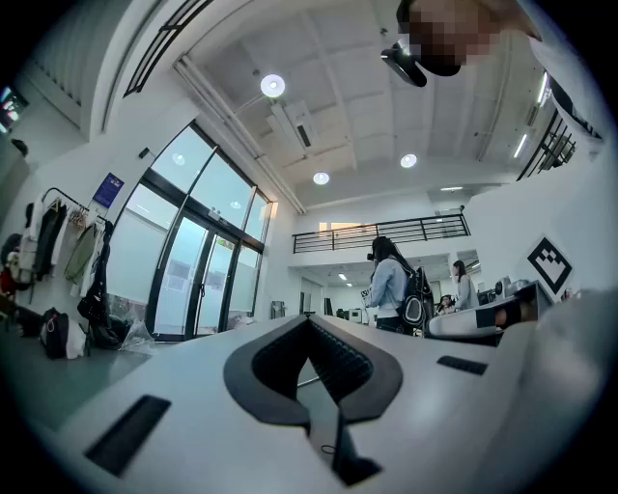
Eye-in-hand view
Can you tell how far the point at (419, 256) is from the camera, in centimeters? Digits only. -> 378.0
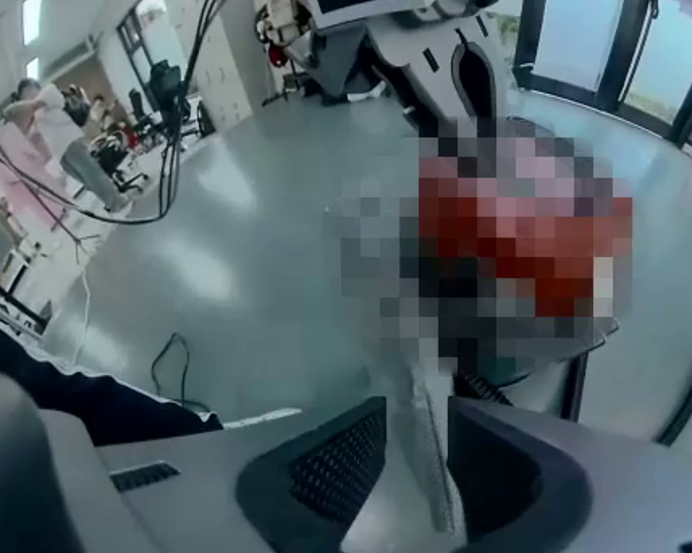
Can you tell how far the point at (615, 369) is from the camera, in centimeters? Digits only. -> 34.7
